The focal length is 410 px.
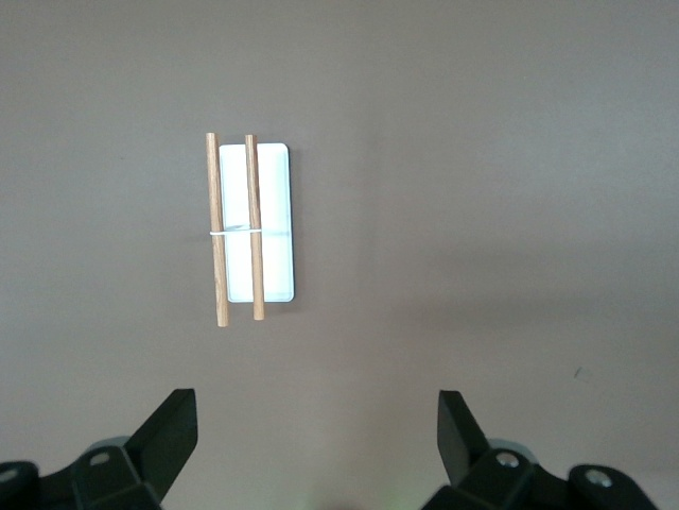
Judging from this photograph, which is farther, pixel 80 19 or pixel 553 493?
pixel 80 19

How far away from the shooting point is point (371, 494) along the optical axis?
27.02 inches

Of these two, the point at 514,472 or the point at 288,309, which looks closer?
the point at 514,472

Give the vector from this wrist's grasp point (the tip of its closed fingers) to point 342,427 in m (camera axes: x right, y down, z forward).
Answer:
(0.009, 0.214, 0.510)

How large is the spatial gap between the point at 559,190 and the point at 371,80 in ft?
1.066

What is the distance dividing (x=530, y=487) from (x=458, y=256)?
553mm

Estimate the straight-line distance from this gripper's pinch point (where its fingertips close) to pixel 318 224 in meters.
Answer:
0.484

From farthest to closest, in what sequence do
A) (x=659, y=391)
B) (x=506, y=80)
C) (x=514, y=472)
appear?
(x=659, y=391) → (x=506, y=80) → (x=514, y=472)

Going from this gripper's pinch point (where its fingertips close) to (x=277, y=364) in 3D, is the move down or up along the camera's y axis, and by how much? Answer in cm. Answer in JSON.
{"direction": "down", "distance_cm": 10.8}

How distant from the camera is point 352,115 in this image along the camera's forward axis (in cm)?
61.1

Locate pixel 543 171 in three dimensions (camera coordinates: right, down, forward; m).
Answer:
(0.300, -0.131, 0.610)

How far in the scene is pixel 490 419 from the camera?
66.2cm

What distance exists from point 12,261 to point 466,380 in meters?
0.758

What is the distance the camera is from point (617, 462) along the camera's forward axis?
66.2 cm

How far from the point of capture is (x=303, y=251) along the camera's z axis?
2.099 feet

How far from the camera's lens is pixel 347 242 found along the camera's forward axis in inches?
25.02

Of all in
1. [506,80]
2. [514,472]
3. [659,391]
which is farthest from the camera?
[659,391]

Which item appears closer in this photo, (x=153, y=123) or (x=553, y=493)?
(x=553, y=493)

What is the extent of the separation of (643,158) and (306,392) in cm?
62.6

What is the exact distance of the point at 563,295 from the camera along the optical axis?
63.2cm

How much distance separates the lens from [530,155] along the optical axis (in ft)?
1.995

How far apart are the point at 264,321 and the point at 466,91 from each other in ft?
1.523

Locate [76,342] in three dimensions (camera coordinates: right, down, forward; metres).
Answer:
(-0.440, 0.137, 0.675)

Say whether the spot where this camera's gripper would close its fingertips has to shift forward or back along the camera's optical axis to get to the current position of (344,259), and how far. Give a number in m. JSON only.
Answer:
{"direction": "forward", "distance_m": 0.475}

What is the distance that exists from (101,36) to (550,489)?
0.766m

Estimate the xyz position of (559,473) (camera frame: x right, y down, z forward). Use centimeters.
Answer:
(35.6, 35.0, 66.8)

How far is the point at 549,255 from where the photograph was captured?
62.5 cm
